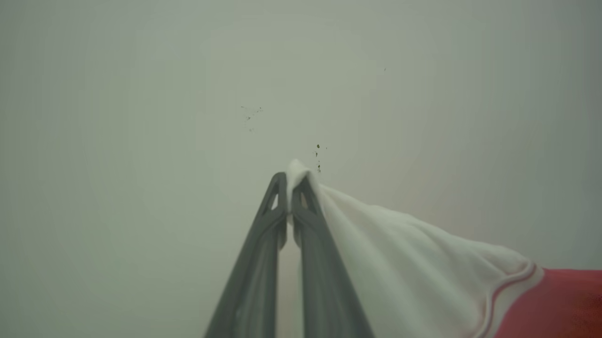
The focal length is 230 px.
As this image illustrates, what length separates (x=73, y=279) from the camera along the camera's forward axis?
0.227 metres

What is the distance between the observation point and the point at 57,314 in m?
0.212

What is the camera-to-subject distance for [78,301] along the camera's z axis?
0.223 metres

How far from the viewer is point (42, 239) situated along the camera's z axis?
0.227m

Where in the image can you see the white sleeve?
(400,253)
